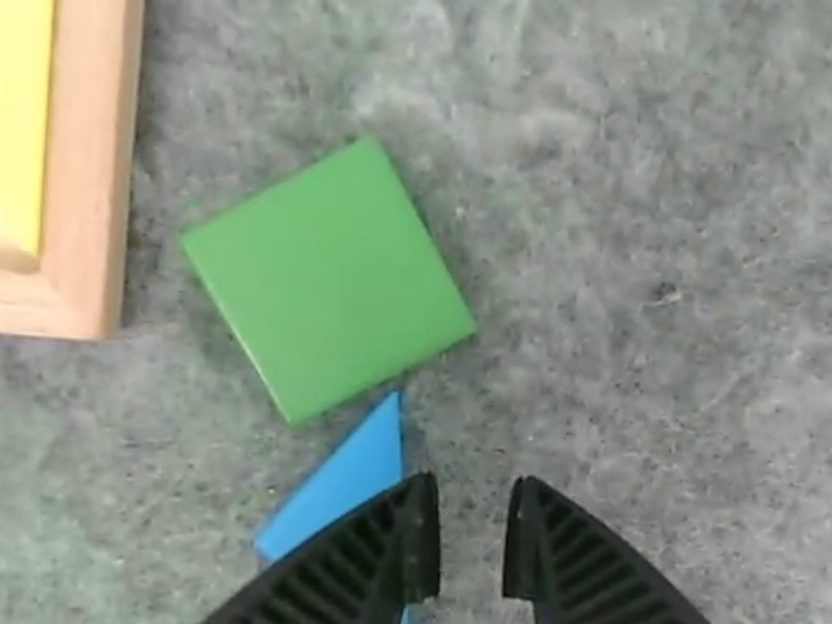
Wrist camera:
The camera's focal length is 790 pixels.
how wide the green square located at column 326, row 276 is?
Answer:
3.5 centimetres
